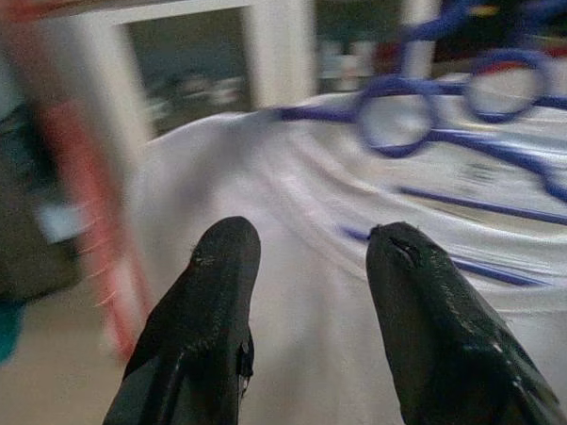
(1) In terms of distance to the camera, which is greater: the spot at pixel [432, 243] or the spot at pixel [376, 18]?
Solution: the spot at pixel [376, 18]
(2) Camera distance of the spot at pixel [250, 275] in centimeters? No need to be exact. Don't use digits.
Solution: eight centimetres
(3) Which is nearer to the camera, would you say: the spot at pixel [488, 248] or the spot at pixel [209, 308]?
Solution: the spot at pixel [209, 308]
(4) From this vantage point, how far off is the spot at pixel [428, 271] in centimeters? No need to be exact. Don't use digits.
Solution: seven centimetres
(5) What distance is the spot at pixel [206, 323] from the camera at in centimeters? No need to be exact. Don't use digits.
Solution: six centimetres
